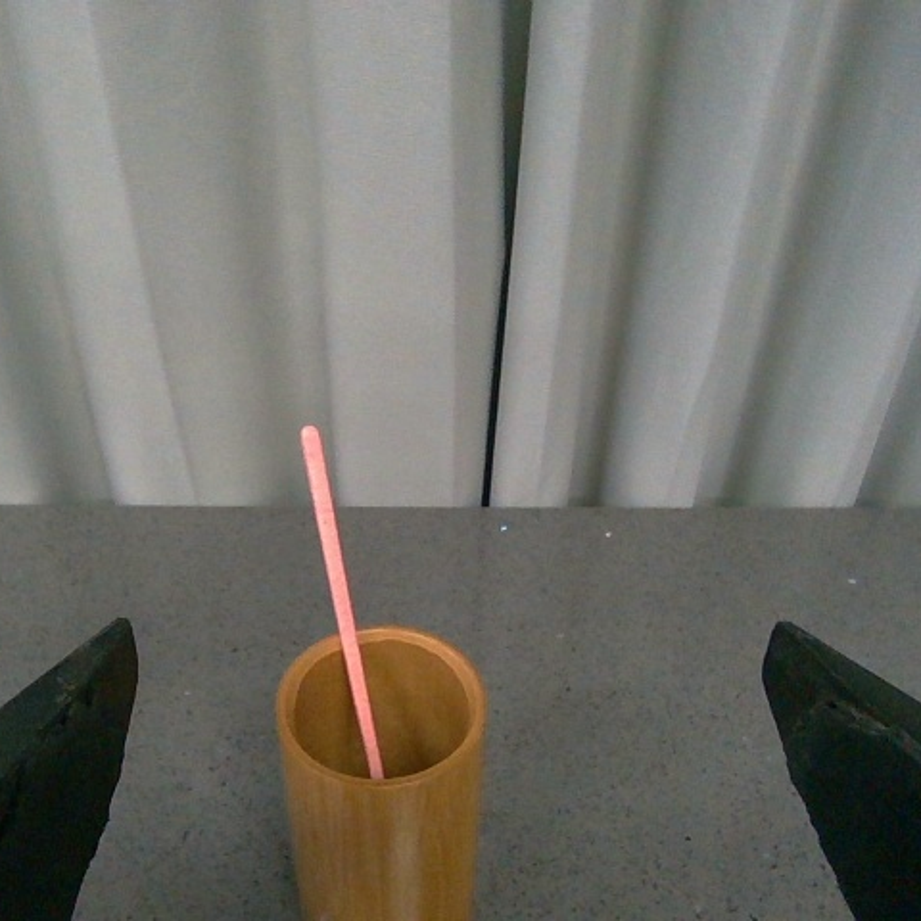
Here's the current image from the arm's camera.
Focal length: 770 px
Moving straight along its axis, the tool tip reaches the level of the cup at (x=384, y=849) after 9.1 centimeters.
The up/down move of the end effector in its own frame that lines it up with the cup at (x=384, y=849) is 18.2 centimeters down.
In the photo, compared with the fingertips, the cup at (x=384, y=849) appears lower.
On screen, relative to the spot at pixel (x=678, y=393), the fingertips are lower.
